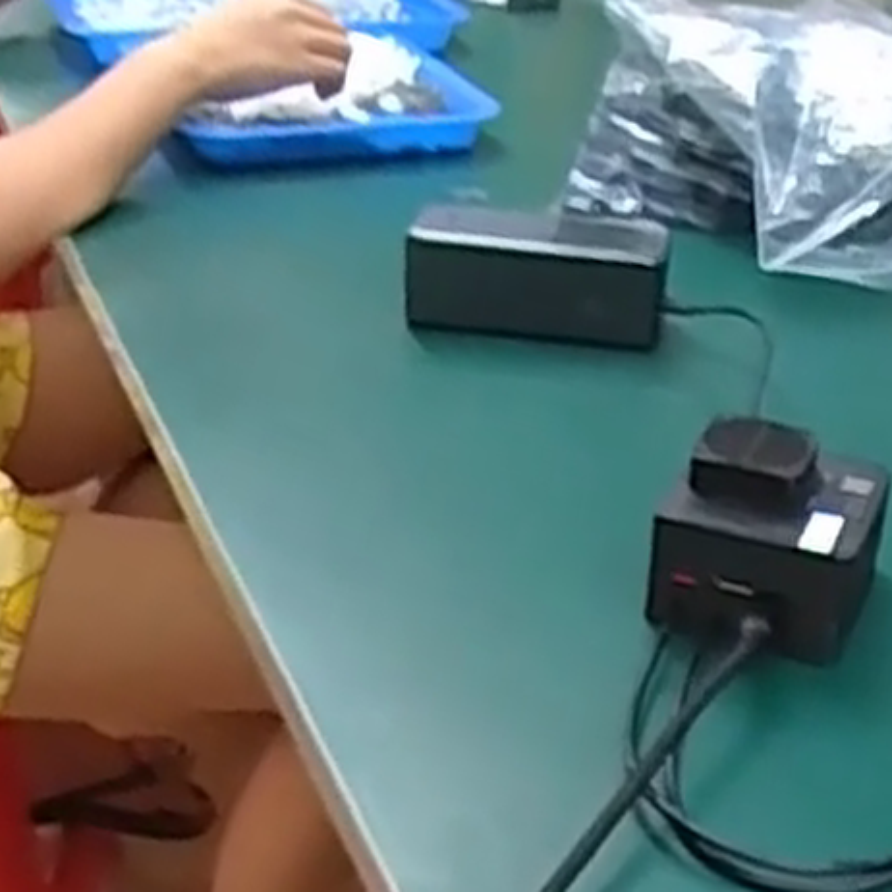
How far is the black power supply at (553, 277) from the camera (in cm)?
79.0
